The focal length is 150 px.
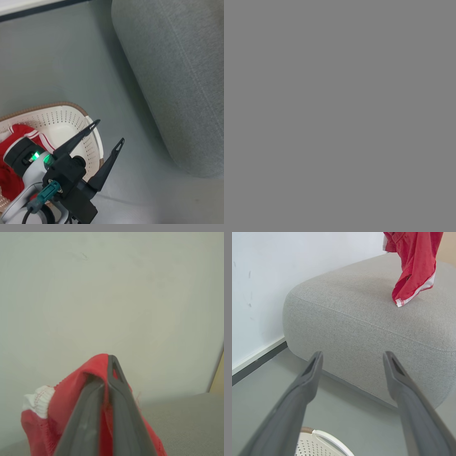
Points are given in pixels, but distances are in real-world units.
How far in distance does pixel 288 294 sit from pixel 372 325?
0.284 m

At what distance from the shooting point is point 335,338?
0.414 m

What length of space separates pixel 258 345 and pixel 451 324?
648 millimetres

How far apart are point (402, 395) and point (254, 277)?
57.1 centimetres

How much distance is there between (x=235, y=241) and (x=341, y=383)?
55.4cm

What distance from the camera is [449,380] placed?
0.333 meters

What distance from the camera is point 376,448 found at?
43.1cm

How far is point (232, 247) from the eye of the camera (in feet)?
1.349

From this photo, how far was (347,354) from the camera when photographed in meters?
0.414

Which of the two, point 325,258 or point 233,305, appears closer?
point 233,305

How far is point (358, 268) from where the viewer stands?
600 mm

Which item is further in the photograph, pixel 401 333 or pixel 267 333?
pixel 267 333

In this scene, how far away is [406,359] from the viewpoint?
13.53 inches

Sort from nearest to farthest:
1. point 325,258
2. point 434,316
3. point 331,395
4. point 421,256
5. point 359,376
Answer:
point 421,256 < point 434,316 < point 359,376 < point 331,395 < point 325,258

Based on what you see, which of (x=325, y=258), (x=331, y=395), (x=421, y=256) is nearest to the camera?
(x=421, y=256)

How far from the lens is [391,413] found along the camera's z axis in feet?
1.688

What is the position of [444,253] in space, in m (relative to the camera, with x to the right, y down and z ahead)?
(0.780, -0.704, 1.115)

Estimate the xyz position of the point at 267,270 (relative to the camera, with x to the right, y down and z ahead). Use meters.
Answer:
(-0.255, -0.248, 0.521)

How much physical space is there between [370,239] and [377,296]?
33.05 inches

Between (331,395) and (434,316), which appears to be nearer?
(434,316)

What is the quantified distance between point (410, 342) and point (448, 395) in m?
0.175

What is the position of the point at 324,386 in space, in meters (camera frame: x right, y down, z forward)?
(-0.073, 0.166, 0.585)

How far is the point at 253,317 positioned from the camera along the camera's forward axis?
53.7 centimetres
